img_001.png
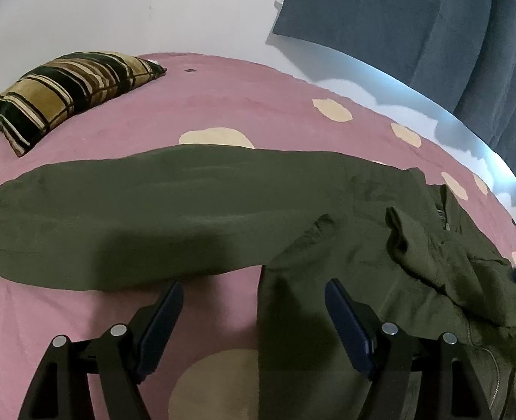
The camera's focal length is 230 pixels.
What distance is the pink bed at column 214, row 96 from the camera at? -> 15.2 inches
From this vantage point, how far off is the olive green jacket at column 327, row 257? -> 7.1 inches
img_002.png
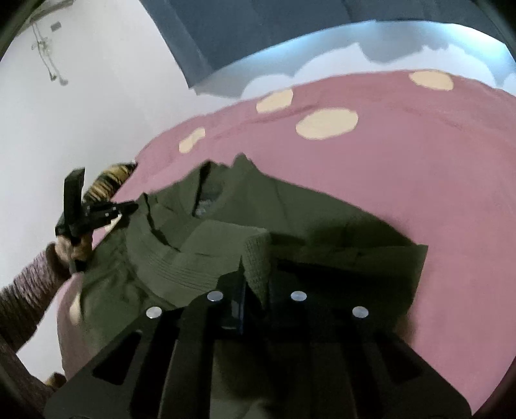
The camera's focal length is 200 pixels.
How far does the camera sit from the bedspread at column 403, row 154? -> 7.1 inches
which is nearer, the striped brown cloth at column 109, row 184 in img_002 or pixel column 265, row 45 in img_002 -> Pixel column 265, row 45 in img_002
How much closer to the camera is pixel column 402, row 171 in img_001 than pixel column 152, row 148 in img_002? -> 21.4 inches
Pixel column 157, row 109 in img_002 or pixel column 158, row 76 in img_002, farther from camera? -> Pixel column 157, row 109 in img_002
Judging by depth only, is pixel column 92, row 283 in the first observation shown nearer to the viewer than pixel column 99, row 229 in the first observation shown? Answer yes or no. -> Yes
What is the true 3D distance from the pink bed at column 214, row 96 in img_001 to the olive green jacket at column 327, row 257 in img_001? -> 13.9 inches
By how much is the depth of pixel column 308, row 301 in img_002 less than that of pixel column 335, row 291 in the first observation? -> 0.9 inches
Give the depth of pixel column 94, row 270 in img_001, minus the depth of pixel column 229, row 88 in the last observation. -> -23.9 inches
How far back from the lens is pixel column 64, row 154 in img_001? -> 8.2 inches
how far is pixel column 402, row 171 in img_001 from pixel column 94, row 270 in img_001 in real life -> 16.9 inches
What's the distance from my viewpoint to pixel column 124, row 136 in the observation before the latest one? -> 9.9 inches
